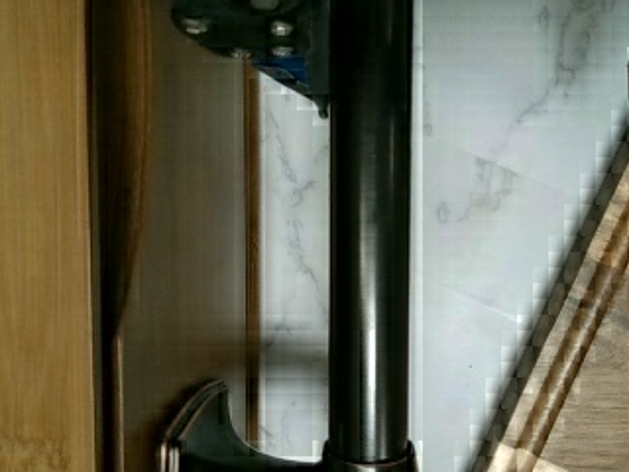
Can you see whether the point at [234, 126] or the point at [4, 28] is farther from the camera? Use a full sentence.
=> Of the two, the point at [234, 126] and the point at [4, 28], the farther is the point at [234, 126].
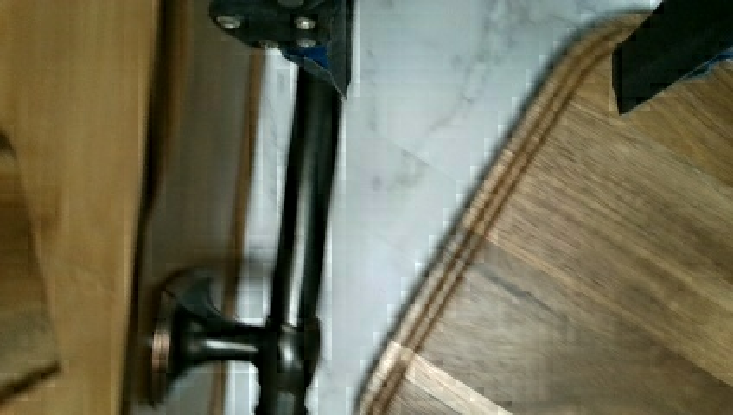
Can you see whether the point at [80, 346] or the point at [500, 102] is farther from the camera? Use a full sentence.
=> Of the two, the point at [80, 346] and the point at [500, 102], the farther is the point at [500, 102].
